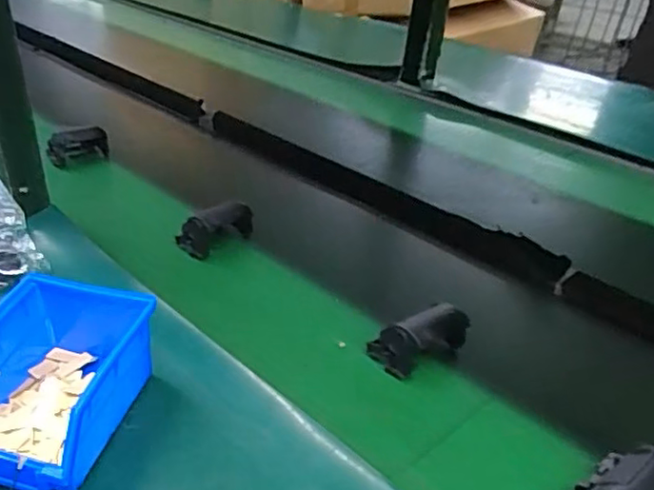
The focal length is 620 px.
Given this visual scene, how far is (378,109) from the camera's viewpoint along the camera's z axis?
3.346 ft

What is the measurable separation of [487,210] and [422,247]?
146 mm

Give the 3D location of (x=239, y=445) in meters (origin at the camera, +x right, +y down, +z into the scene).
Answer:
(-0.062, 0.141, 0.413)

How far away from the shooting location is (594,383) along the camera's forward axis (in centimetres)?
54.1

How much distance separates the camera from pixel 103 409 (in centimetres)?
38.1

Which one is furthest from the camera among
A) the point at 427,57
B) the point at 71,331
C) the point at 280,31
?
the point at 280,31

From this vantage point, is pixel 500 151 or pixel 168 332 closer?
pixel 168 332

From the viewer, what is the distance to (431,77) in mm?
1091

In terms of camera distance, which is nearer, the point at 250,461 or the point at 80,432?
the point at 80,432

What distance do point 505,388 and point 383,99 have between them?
626 millimetres

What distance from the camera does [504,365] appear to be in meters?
0.563

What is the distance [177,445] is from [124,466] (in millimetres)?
39

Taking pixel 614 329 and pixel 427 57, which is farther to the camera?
pixel 427 57

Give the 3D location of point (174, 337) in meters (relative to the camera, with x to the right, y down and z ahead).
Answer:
(-0.127, 0.077, 0.491)

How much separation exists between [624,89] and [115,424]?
1041mm

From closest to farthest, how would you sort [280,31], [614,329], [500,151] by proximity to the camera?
1. [614,329]
2. [500,151]
3. [280,31]

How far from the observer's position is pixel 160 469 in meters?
0.393

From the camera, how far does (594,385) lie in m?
0.540

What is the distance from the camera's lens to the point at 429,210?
0.746 metres

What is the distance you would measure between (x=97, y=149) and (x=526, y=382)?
0.595m

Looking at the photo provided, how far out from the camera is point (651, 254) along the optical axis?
0.704m

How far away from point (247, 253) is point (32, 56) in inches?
30.37

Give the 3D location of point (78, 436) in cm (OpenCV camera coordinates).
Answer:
(-15.2, 11.7, 34.9)
